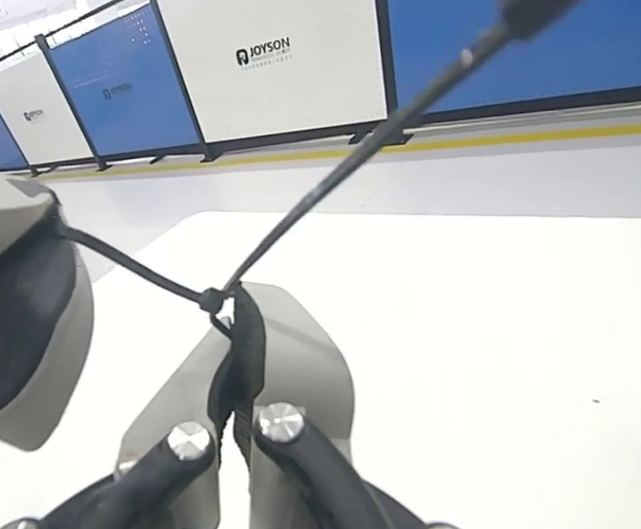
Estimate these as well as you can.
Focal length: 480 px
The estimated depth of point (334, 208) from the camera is 2.074 meters.
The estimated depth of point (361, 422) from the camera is 0.302 meters.
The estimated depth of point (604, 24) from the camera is 2.035 meters.
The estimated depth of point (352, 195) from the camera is 2.130 meters.
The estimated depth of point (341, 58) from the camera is 2.506 meters.
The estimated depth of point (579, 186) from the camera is 1.765 meters.
